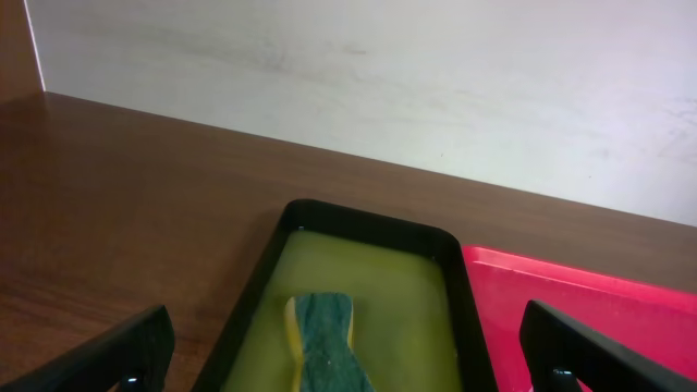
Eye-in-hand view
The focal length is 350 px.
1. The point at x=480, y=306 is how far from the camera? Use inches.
Its depth is about 13.8 inches.
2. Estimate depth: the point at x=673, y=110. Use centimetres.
It's 56.4 centimetres away.
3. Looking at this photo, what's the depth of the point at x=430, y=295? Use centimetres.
Close to 34.4 centimetres.
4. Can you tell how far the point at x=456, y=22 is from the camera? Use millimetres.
It's roughly 528 millimetres from the lens.
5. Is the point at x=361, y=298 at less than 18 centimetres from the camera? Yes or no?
no
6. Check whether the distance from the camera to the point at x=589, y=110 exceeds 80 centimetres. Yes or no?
no
